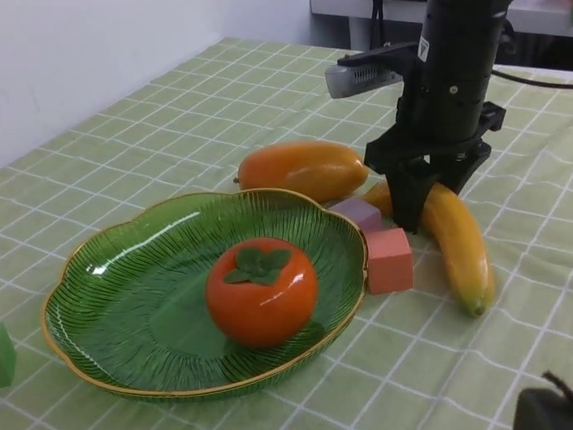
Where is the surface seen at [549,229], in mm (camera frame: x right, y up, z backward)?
(214, -12, -600)

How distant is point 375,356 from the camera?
499mm

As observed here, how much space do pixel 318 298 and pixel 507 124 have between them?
0.336 metres

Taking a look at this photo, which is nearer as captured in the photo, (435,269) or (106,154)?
(435,269)

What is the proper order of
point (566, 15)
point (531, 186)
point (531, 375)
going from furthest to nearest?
point (566, 15)
point (531, 186)
point (531, 375)

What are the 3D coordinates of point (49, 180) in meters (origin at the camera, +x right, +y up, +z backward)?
(-0.243, 0.035, -0.754)

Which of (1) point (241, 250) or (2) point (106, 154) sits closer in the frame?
(1) point (241, 250)

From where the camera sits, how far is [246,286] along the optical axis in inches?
19.81

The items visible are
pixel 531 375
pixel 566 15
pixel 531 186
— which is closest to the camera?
pixel 531 375

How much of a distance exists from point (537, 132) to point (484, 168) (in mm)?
87

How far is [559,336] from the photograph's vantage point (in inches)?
19.67

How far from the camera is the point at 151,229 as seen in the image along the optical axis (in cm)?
60.7

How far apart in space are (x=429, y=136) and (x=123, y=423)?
0.296 meters

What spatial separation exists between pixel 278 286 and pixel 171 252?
13.8 cm

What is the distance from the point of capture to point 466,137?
21.46 inches

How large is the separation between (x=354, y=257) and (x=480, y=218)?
0.137 m

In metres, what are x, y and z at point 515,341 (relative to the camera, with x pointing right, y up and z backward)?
(0.155, -0.086, -0.496)

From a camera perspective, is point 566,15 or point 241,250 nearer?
point 241,250

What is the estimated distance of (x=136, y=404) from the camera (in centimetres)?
48.1

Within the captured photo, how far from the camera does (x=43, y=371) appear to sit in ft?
1.699

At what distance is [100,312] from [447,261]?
0.265 metres

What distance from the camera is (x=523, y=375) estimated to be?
18.47 inches

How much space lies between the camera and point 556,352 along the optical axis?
48.4cm
